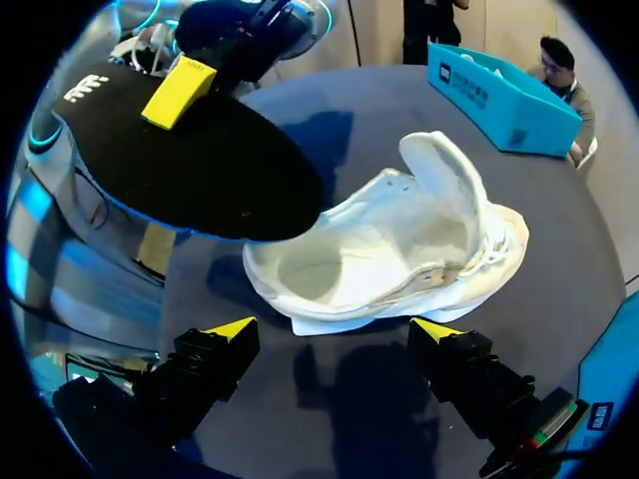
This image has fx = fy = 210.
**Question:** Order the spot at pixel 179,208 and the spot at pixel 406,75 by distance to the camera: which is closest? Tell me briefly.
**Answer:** The spot at pixel 179,208 is the nearer one.

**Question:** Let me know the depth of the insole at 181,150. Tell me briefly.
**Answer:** 7.0cm, roughly.

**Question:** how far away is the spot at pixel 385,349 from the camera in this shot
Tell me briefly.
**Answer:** Approximately 18.9cm.

